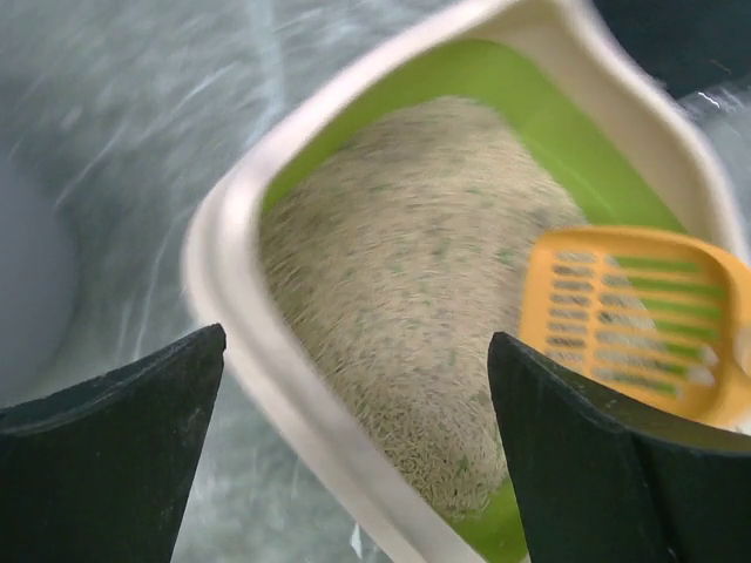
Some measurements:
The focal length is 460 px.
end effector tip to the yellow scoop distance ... 18.1 cm
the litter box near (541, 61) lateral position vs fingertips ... Right by 11.0 cm
